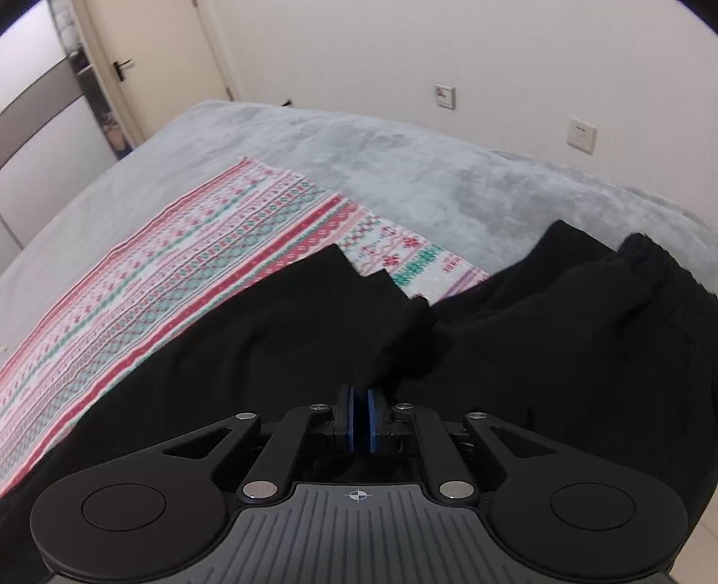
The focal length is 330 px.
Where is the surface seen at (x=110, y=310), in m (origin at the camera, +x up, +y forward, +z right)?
(0.000, 0.364, -0.340)

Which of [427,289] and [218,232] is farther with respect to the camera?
[218,232]

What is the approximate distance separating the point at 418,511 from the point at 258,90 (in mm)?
2350

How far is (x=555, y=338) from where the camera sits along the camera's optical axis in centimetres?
16.2

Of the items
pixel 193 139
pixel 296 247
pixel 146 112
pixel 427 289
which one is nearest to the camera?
pixel 427 289

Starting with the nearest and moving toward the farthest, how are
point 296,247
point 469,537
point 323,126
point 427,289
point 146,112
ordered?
1. point 469,537
2. point 427,289
3. point 296,247
4. point 323,126
5. point 146,112

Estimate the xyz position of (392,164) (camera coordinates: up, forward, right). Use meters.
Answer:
(0.191, 0.409, 0.041)

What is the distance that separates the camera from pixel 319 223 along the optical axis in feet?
1.237

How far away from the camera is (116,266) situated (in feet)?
1.421

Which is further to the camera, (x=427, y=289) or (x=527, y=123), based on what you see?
(x=527, y=123)

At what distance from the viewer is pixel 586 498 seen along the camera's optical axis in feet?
0.152

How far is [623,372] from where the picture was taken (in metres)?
0.142

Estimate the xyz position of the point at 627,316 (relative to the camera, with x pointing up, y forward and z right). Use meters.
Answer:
(-0.003, 0.149, 0.154)

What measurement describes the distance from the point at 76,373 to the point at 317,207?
37.7 centimetres

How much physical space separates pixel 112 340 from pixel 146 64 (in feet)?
7.313

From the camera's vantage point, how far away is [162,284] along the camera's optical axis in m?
0.367

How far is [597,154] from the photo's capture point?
714mm

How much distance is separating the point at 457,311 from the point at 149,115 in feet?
7.700

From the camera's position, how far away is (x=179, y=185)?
1.835ft

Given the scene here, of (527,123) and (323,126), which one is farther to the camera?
(527,123)

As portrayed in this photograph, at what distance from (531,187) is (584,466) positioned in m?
0.336

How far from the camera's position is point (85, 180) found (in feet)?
4.272

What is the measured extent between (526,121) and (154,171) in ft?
3.519
